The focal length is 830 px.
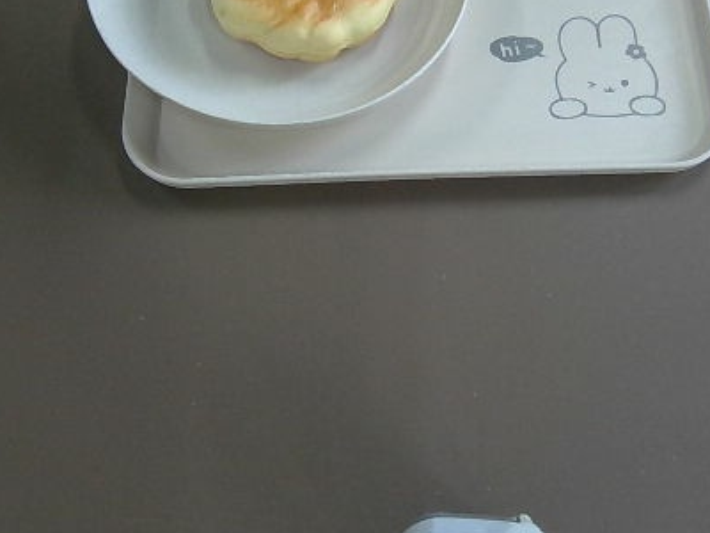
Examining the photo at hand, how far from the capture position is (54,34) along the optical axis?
459 mm

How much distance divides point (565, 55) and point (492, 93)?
4.6 centimetres

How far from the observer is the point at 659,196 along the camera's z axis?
399mm

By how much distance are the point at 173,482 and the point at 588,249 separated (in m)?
0.218

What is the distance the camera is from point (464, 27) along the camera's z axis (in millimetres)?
439

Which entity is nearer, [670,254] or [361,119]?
[670,254]

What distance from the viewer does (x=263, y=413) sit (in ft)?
1.247

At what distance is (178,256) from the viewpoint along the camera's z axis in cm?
40.9

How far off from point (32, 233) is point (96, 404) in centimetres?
9.4

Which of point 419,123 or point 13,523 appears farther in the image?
point 419,123

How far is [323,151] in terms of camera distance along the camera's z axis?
0.418 meters

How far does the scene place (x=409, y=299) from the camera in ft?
1.286

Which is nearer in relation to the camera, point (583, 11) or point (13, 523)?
point (13, 523)

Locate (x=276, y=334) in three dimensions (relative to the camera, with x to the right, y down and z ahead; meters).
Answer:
(-0.037, 0.032, 0.392)

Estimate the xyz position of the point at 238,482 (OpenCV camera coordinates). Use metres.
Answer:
(-0.050, 0.094, 0.371)

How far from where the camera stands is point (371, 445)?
1.219 feet

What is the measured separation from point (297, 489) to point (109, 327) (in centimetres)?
11.8

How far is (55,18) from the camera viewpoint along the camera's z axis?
462mm

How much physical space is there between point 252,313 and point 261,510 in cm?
8.9

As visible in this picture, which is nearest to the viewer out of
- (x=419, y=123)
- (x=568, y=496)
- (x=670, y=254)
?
(x=568, y=496)

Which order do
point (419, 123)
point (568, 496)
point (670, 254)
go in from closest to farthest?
point (568, 496) → point (670, 254) → point (419, 123)

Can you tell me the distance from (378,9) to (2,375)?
9.90 inches

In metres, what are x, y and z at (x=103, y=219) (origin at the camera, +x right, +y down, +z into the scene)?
(-0.124, -0.024, 0.419)
